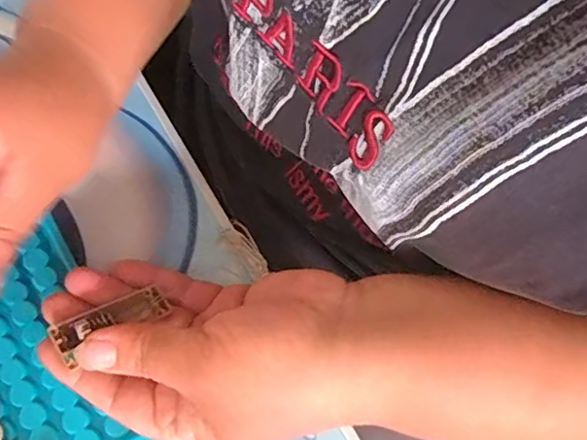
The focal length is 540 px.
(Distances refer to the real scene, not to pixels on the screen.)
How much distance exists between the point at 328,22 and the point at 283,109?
0.148 feet

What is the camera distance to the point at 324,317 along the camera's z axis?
0.20 m

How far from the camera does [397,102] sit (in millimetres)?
183

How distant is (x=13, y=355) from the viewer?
0.24m

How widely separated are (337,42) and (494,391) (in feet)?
0.43

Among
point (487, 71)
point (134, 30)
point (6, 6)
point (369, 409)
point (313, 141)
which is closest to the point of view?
point (487, 71)

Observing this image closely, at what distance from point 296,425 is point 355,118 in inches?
4.41

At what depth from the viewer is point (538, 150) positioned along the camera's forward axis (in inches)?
6.04

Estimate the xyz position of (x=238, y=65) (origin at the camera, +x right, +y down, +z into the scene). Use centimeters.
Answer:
(-2.4, -6.6, 23.8)

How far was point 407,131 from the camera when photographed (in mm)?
181

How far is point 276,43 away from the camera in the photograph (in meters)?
0.21

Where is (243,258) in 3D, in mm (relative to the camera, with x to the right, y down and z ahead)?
(-26, 20, 273)

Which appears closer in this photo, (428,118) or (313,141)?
(428,118)

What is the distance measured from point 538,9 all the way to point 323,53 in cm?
7.0

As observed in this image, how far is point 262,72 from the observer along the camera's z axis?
229 millimetres

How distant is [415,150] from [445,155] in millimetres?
11

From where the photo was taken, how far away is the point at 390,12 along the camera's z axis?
176 millimetres

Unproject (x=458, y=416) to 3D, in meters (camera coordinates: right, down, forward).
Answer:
(0.058, 0.070, 0.192)

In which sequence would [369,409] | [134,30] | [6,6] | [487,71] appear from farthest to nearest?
[6,6] > [134,30] > [369,409] > [487,71]

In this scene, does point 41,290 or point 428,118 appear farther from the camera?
point 41,290

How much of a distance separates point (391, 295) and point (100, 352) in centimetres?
11.7

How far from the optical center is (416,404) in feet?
0.62

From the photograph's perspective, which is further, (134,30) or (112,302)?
(134,30)
